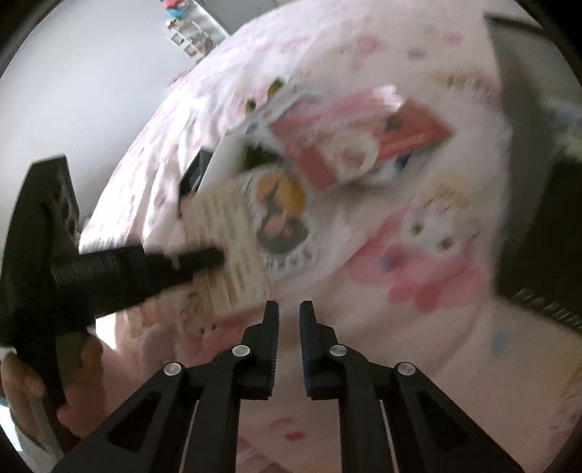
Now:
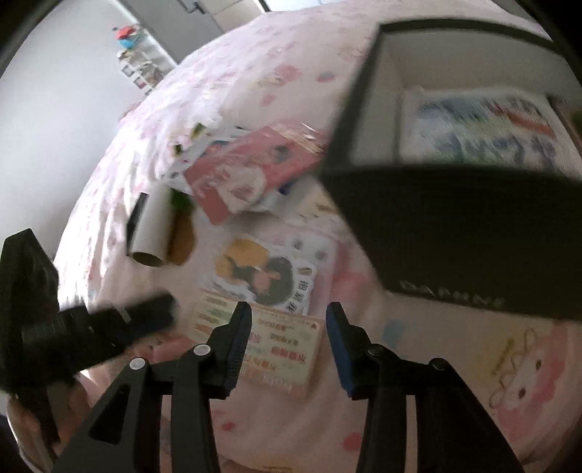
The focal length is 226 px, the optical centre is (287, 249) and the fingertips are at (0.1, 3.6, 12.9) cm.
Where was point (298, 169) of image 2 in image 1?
[416, 141]
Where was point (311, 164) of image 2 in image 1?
[431, 139]
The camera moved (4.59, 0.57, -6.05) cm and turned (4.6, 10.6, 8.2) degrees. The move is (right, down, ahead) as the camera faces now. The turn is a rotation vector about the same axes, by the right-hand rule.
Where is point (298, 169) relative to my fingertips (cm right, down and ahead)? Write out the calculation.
Same point in image 1: (416, 141)
Lens distortion: too large to triangulate
Depth by eye ≈ 20.7 cm
Right of the camera ≈ 1.0 cm
Down from the camera ≈ -7.7 cm
Offset = (right, down, depth) − fingertips = (1.0, -7.7, 20.7) − (0.1, 3.6, 12.9) = (0.9, -11.3, 7.8) cm
Would closing now pinch that exact spot? no
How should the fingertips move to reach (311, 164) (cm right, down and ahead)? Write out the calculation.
Same point in image 1: (431, 139)
Lens distortion: too large to triangulate
Depth by eye ≈ 20.8 cm
Right of the camera ≈ 2.3 cm
Down from the camera ≈ -8.2 cm
Offset = (right, down, depth) − fingertips = (2.3, -8.2, 20.8) − (0.1, 3.6, 12.9) = (2.2, -11.8, 7.9) cm
Would closing now pinch that exact spot? no
